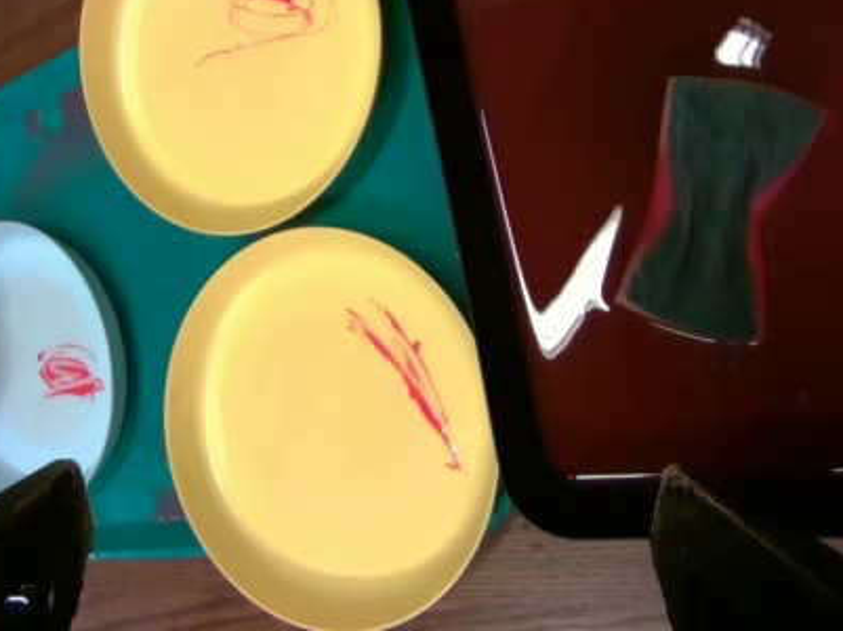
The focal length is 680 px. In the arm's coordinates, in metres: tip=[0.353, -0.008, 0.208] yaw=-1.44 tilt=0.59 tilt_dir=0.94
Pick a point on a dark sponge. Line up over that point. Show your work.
Dark sponge: pixel (711, 209)
Spot straight below the gripper: (594, 317)
Gap right in the picture ≈ 0.044 m
Gap up in the picture ≈ 0.045 m
Picture right, in the arm's axes = (cos(yaw), sin(yaw)) = (cos(-1.44), sin(-1.44)) = (0.130, -0.991)
Picture up, in the arm's axes = (-sin(yaw), cos(yaw)) = (0.991, 0.130)
Move = gap right × picture right + gap up × picture up = 0.044 × (0.130, -0.991) + 0.045 × (0.991, 0.130) = (0.050, -0.038) m
Target = tip + move = (0.353, -0.008) + (0.050, -0.038) = (0.403, -0.046) m
Distance to move = √(0.050² + (-0.038)²) = 0.063 m
Lined up to begin with (within 0.02 m)? 0.063 ≥ 0.02, so no
